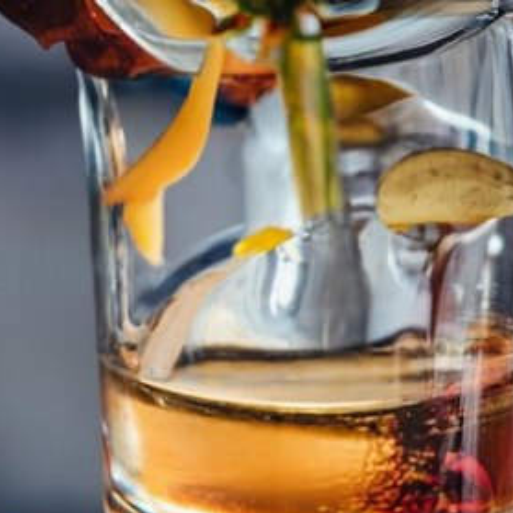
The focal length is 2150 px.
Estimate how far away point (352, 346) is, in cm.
38.0
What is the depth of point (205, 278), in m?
0.392
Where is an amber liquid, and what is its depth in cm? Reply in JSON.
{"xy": [331, 442], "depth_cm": 37.2}
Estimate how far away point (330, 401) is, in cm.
37.4
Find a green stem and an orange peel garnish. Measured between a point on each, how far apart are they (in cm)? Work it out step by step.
Green stem: pixel (311, 118), depth ≈ 35.8 cm
Orange peel garnish: pixel (168, 160), depth ≈ 38.0 cm
Difference across the image ≈ 2.4 cm
Depth difference = 38.0 - 35.8 = 2.2 cm
Total distance = √(difference across the image² + depth difference²) = √(2.4² + 2.2²) = 3.3 cm
